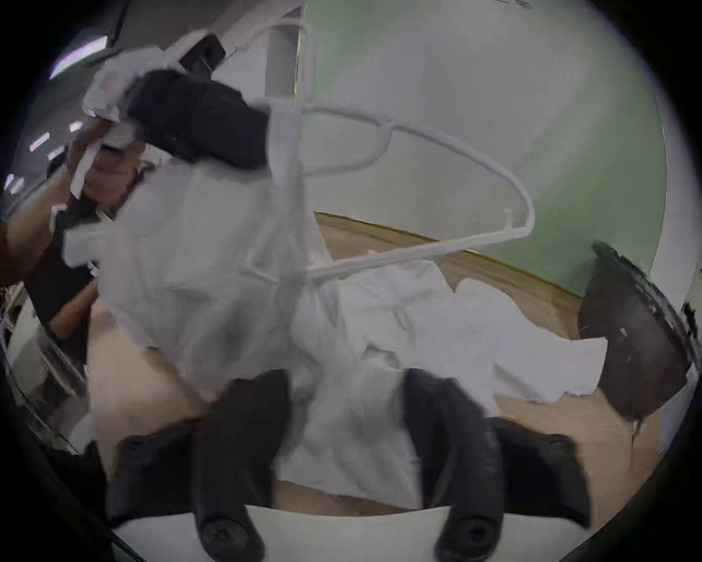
[request] Which is nearest the camera out of the surface at 410,180 and the surface at 345,202? Reply in plain English.
[reply] The surface at 410,180 and the surface at 345,202 differ in depth, and the closer of them is the surface at 410,180.
[request] Which is nearest the camera out of the surface at 415,208 and the surface at 524,199? Reply in plain English.
[reply] The surface at 415,208 and the surface at 524,199 differ in depth, and the closer of them is the surface at 524,199.
[request] Which is nearest the camera out of the surface at 314,203 and the surface at 472,220? Reply in plain English.
[reply] The surface at 314,203 and the surface at 472,220 differ in depth, and the closer of them is the surface at 472,220.
